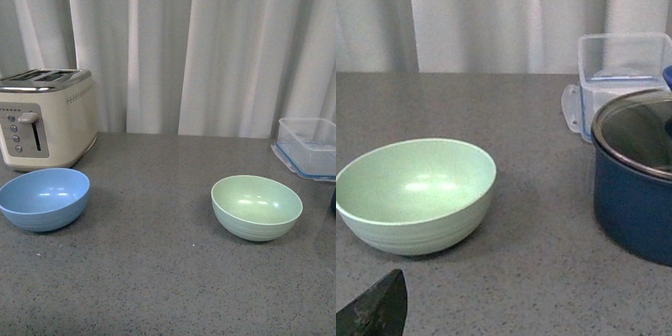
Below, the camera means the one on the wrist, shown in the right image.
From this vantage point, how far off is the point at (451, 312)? 361 millimetres.
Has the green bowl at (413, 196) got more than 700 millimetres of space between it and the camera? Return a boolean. False
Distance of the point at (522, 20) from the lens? 763 millimetres.
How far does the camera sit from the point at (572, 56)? 764 millimetres.
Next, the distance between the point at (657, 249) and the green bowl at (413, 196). 230 millimetres.
